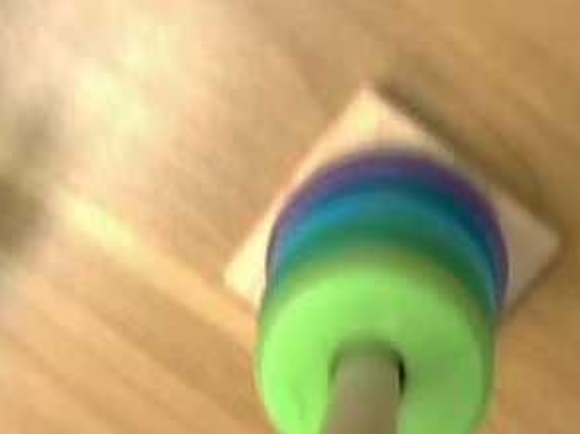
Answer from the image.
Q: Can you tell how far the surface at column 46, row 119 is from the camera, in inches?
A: The surface at column 46, row 119 sits 11.4 inches from the camera.
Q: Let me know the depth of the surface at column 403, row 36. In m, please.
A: Seen from the camera, the surface at column 403, row 36 lies at a depth of 0.264 meters.
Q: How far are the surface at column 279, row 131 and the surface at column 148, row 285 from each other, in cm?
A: Taking depth into account, the surface at column 279, row 131 and the surface at column 148, row 285 are 7.8 centimeters apart.
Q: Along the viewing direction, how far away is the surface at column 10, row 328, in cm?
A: The depth of the surface at column 10, row 328 is 30.8 centimeters.
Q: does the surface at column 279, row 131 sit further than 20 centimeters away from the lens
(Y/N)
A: Y
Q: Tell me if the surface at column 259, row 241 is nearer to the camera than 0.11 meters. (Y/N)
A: N
